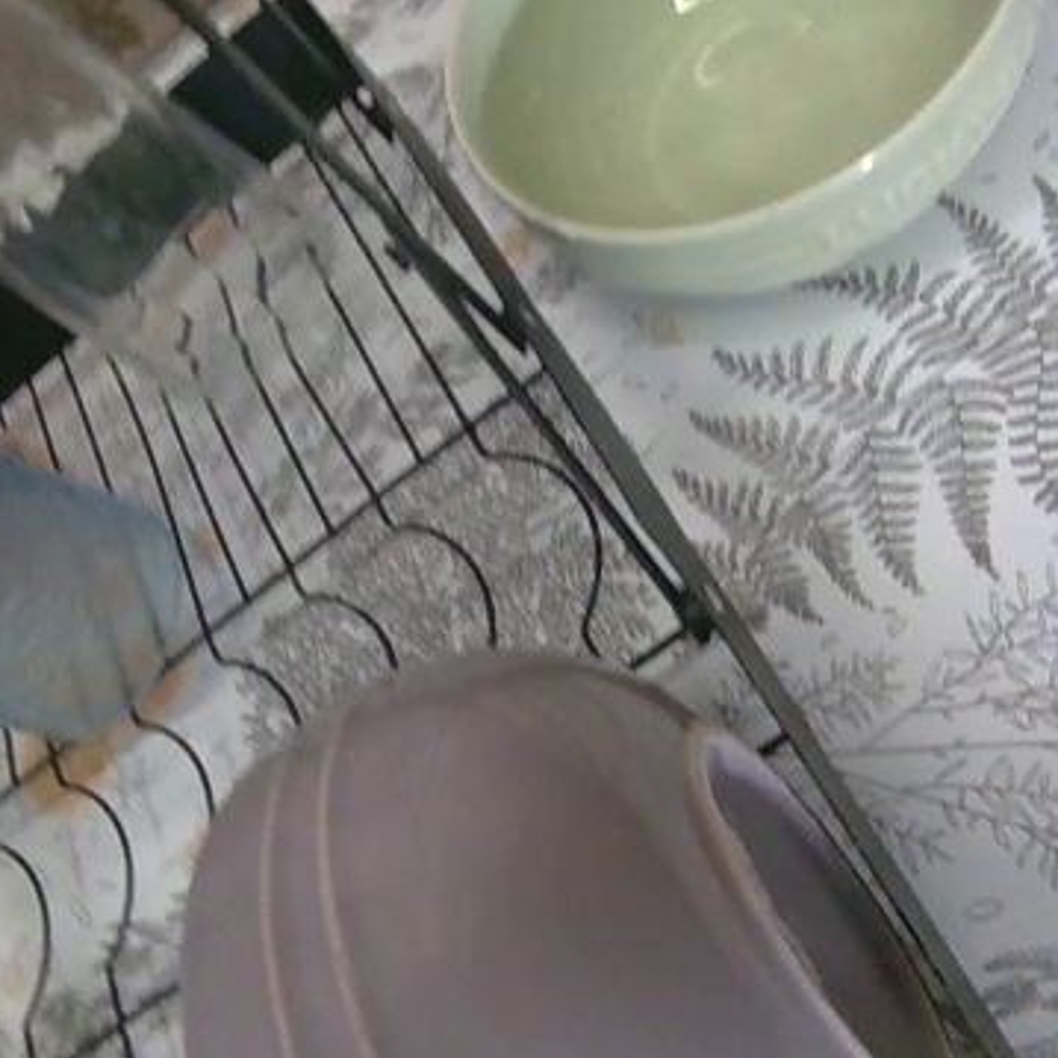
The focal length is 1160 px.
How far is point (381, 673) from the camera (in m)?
0.354
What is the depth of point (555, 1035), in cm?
13.9
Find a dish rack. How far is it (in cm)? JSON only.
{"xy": [399, 484], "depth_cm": 37.3}
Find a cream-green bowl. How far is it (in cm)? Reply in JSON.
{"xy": [747, 27], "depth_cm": 36.5}
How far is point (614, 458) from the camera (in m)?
0.335
